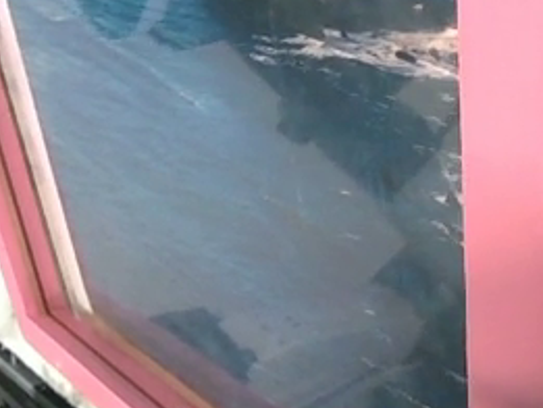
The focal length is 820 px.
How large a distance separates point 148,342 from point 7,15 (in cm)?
13.4

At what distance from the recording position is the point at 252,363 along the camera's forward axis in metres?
0.26

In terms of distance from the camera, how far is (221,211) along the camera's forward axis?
250 millimetres

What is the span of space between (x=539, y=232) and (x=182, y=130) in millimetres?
151

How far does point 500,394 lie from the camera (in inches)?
5.49

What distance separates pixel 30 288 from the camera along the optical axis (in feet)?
1.31

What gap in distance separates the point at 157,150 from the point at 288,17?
9.3 centimetres

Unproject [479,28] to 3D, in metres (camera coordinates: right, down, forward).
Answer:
(0.031, -0.026, 0.122)

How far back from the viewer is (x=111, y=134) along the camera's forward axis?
0.985 feet

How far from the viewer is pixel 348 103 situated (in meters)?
0.18

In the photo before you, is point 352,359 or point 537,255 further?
point 352,359

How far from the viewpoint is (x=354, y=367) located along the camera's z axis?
0.704ft

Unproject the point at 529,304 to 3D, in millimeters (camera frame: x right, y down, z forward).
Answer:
(42, 16, 128)

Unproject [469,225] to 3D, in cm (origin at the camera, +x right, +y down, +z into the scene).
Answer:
(3.3, 0.3, 13.4)

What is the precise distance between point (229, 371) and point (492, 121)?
178mm

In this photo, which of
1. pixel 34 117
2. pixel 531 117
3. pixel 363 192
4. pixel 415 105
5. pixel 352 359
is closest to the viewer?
pixel 531 117

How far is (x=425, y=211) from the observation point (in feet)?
0.56

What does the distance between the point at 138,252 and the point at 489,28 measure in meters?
0.21

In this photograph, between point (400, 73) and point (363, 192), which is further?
point (363, 192)

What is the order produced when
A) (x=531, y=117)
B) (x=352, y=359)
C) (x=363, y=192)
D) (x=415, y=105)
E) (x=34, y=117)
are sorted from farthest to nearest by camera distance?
(x=34, y=117)
(x=352, y=359)
(x=363, y=192)
(x=415, y=105)
(x=531, y=117)

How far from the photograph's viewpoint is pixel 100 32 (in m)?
0.28

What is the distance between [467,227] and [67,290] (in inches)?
11.60

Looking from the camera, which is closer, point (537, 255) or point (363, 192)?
point (537, 255)
